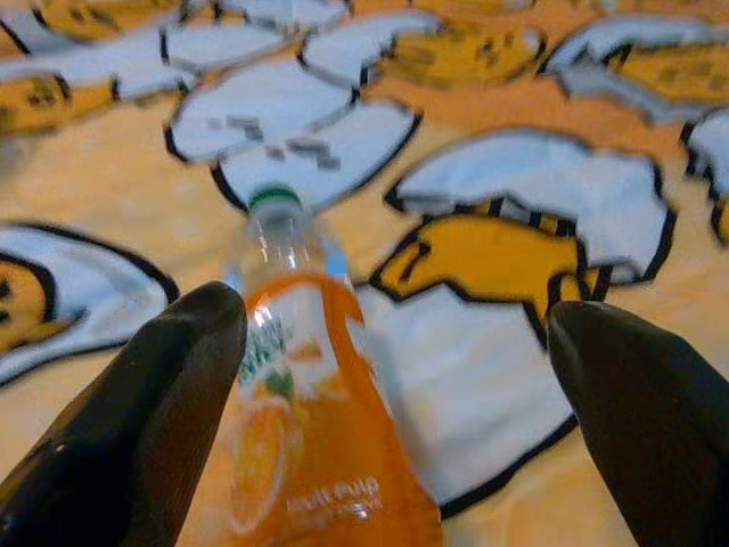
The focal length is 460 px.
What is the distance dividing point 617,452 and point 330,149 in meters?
0.25

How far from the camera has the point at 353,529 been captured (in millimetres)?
127

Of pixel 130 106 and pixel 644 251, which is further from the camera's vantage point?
pixel 130 106

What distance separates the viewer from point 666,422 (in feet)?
0.22

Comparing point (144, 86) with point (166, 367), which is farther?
point (144, 86)

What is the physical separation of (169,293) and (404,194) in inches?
5.14

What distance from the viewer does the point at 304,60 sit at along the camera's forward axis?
1.321 ft

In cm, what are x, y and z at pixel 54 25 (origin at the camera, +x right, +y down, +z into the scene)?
(-31.1, -24.7, 47.1)

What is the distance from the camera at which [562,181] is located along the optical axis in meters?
0.26

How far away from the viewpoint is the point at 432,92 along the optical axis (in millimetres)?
348

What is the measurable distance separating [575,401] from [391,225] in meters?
0.16

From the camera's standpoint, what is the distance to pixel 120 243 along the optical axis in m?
0.24

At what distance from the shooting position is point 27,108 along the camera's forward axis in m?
0.35

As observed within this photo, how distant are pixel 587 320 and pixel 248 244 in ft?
0.55

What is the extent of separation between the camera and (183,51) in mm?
429

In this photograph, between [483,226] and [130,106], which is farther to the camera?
[130,106]

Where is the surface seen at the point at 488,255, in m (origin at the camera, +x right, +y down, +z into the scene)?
(0.060, -0.007, 0.224)
